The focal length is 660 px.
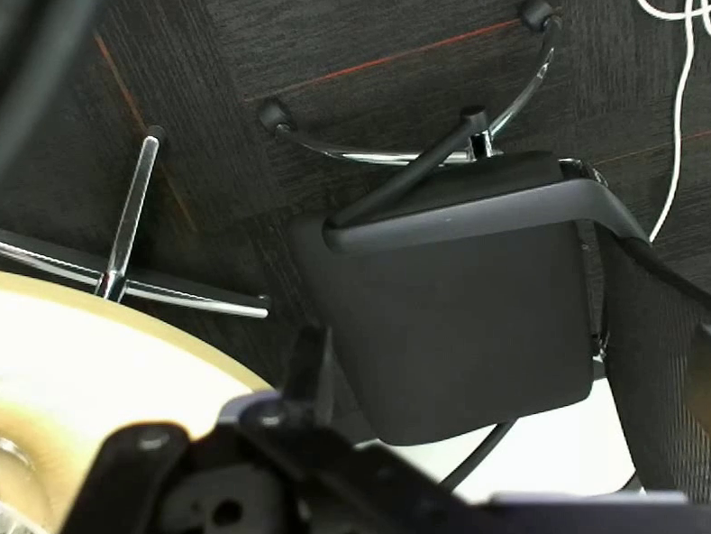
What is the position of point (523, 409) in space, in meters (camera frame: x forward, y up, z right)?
(1.109, -0.243, 0.285)

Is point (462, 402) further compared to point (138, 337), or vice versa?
point (462, 402)

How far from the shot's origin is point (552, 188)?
0.68 meters

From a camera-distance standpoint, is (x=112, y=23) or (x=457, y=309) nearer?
(x=457, y=309)

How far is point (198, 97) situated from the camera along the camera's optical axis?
1259mm

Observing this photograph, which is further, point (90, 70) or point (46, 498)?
point (90, 70)

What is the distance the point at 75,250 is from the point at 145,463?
4.593ft

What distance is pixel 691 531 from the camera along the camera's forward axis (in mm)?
88

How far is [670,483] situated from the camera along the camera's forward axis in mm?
818

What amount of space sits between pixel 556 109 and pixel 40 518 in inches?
44.17

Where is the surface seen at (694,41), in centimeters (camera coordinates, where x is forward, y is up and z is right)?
(126.1, 43.7, 65.6)

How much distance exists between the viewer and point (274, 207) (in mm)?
1400

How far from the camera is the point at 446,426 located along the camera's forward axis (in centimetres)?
111.9

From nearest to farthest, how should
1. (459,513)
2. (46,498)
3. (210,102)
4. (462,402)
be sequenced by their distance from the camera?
(459,513) < (46,498) < (462,402) < (210,102)

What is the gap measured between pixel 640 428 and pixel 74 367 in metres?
0.70

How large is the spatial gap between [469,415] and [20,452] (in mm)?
686

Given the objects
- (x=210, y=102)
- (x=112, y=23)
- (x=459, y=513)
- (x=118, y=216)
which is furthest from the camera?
(x=118, y=216)

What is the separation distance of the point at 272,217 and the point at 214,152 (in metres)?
0.18

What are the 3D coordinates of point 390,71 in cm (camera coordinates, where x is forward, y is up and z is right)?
(125.2, 36.9, 6.7)

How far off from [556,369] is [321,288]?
418 millimetres

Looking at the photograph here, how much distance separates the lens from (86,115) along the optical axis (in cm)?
126.6

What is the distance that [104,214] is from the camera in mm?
1379

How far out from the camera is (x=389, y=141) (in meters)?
1.33
